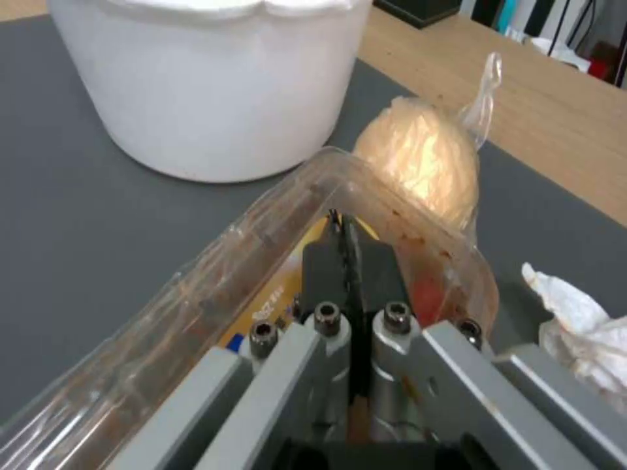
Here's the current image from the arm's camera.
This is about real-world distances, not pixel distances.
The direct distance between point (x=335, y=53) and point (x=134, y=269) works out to 14.6 centimeters.
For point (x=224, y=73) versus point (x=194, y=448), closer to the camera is point (x=194, y=448).
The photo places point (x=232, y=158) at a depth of 19.8 centimeters.
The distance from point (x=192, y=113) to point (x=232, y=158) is 3.2 centimeters.
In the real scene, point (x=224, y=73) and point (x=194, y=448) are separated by 13.7 centimeters, point to point.
